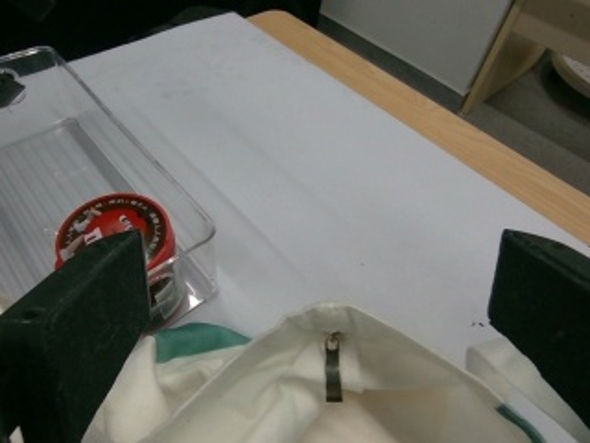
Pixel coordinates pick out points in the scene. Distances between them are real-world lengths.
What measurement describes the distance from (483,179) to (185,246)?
294 mm

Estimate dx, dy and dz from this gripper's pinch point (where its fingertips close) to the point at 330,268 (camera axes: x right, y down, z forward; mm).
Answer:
(23, 29, 208)

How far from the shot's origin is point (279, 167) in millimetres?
386

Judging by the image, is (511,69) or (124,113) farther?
(511,69)

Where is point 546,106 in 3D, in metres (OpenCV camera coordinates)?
(0.978, -0.448, 1.573)

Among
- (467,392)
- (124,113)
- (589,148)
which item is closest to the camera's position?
(467,392)

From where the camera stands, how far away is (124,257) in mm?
82

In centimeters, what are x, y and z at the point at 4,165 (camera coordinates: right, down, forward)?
(-26.1, -5.1, 35.0)

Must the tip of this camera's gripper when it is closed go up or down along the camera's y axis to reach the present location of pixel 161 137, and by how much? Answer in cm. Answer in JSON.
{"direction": "up", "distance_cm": 9.2}

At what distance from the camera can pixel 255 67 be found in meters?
0.49

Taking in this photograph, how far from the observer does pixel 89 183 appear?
1.140 feet

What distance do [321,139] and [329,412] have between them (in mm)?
274

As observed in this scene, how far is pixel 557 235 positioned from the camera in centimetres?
36.6

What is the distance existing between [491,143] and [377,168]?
17.0 centimetres

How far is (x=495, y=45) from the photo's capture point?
129.8 cm

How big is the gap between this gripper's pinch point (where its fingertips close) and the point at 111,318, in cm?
5.6

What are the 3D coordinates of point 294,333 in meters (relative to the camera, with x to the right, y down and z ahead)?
(-0.001, 0.054, 0.194)

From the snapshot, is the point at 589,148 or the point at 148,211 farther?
the point at 589,148

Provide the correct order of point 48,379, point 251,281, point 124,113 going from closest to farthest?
point 48,379, point 251,281, point 124,113

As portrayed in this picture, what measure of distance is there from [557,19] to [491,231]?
1.16m

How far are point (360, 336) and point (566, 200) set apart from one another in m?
0.35

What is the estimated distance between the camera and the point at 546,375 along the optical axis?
0.08 m

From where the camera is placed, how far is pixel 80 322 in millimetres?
66

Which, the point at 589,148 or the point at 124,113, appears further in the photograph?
the point at 589,148

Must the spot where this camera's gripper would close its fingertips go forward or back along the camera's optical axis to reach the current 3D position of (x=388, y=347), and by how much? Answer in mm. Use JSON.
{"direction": "forward", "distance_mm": 83}

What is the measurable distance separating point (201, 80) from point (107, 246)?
421 mm

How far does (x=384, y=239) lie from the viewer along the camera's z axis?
1.129 feet
